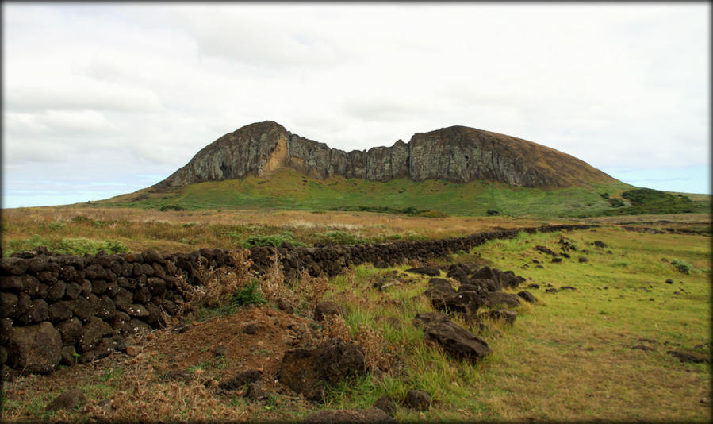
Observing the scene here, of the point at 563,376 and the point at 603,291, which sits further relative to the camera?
the point at 603,291

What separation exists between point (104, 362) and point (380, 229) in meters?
21.4

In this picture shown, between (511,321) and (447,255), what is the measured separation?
1233 centimetres

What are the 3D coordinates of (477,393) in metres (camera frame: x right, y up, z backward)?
(1.62, -2.42, -4.76)

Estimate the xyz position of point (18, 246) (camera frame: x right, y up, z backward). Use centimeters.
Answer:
(-973, -99, -1027)

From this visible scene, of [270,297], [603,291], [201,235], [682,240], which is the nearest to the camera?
[270,297]

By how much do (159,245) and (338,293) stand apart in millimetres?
7653

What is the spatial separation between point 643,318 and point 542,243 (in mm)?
19064

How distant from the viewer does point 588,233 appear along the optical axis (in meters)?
33.8

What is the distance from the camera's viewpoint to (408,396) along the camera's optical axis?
179 inches

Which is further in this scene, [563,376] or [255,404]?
[563,376]

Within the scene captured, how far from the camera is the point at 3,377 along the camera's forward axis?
4605 millimetres

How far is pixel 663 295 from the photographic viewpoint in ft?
38.6

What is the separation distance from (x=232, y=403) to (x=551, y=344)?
19.0 ft

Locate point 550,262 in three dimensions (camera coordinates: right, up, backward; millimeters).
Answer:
(10974, -2844, -20141)

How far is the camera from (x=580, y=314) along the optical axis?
9359 millimetres

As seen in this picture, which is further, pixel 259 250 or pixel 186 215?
pixel 186 215

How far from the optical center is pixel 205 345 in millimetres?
5777

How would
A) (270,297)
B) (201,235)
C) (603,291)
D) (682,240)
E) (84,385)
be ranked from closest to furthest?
(84,385) → (270,297) → (603,291) → (201,235) → (682,240)

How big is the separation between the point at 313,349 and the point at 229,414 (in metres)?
1.38

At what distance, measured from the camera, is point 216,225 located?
20031 mm

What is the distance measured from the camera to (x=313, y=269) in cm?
1174

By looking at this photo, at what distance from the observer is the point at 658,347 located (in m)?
6.41
